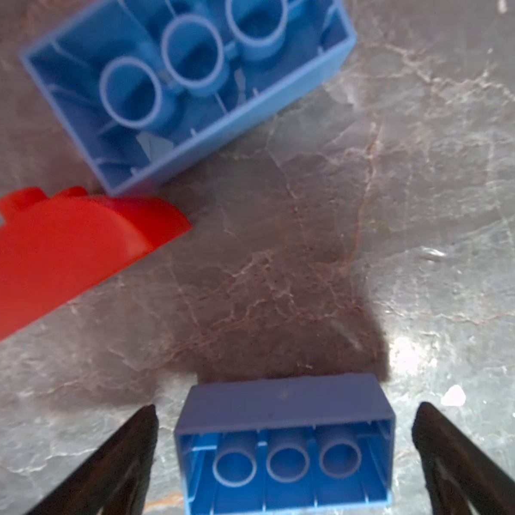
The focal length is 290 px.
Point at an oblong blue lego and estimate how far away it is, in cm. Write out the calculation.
Pixel: (281, 444)
Endpoints: (176, 451), (393, 438)
Size in pixels = √((393 - 176)² + (451 - 438)²) = 217 px
Actual size ≈ 6.3 cm
Distance from the camera = focal length · actual size / size in pixels = 290 · 6.3 / 217 = 8.4 cm
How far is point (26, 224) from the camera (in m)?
0.06
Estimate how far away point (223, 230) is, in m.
0.09
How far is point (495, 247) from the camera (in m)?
0.10
